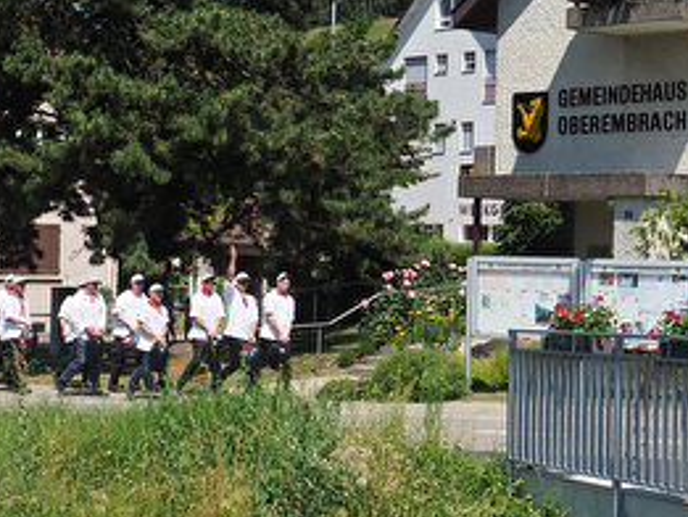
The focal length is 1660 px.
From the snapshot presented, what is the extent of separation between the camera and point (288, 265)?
99.7 ft

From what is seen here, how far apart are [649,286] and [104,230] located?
10620 mm

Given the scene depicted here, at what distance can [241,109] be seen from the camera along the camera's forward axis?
83.6 ft

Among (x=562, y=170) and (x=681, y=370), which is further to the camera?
(x=562, y=170)

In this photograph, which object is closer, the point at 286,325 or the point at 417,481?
the point at 417,481

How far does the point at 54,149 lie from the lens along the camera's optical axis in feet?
83.7

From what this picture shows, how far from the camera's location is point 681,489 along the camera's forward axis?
37.2 feet

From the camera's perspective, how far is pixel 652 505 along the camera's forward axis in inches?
466

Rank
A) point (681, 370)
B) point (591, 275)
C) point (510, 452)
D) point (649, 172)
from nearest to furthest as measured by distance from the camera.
point (681, 370)
point (510, 452)
point (591, 275)
point (649, 172)

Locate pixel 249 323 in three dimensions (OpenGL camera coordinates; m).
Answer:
(-1.22, -0.83, -21.49)

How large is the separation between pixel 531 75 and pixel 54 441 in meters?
17.6

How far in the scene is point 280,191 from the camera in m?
26.8

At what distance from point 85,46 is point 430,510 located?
16.3 metres

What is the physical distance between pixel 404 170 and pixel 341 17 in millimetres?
3938

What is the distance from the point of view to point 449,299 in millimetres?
28121

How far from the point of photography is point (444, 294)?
28.4m

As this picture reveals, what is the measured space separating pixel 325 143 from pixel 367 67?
103 inches

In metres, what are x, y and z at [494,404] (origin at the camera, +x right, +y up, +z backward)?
(1.85, -1.80, -20.44)

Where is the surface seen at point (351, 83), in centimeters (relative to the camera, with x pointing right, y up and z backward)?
(14, 305, -2893)

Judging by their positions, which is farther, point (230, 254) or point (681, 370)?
point (230, 254)

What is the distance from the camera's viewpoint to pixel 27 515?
12.5m

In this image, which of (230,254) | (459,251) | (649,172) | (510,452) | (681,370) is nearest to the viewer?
(681,370)

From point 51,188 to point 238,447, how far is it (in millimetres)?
14636
